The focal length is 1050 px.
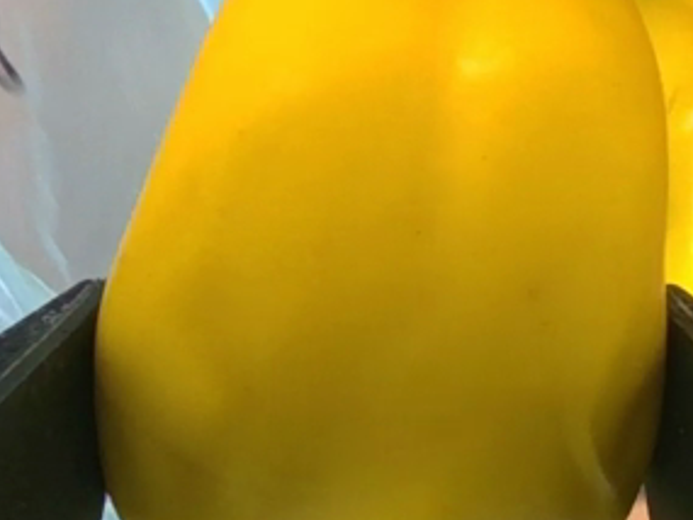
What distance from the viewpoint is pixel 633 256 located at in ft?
0.397

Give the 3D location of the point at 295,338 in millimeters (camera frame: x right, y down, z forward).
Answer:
(-6, 8, 116)

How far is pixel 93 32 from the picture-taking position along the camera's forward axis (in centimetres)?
32.2

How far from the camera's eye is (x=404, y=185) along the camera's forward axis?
0.113 meters

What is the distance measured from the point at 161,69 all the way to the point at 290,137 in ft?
0.732

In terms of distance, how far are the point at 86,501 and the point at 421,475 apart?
0.142 feet

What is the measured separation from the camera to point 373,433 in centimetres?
11.9

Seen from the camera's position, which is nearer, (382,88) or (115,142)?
(382,88)

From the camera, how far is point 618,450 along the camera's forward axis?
0.126m

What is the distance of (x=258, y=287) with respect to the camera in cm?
11.5

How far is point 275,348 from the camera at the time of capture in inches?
4.57

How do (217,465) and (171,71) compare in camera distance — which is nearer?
(217,465)

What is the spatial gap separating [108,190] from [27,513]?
239 mm

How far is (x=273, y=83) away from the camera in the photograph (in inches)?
4.49

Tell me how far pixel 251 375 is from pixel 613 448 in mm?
44

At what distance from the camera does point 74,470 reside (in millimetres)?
129

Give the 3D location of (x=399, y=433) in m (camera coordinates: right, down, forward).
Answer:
(0.006, 0.019, 0.119)

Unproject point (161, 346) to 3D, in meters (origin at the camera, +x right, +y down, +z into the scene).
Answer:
(-0.021, 0.010, 0.120)

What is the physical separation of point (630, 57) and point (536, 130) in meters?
0.017
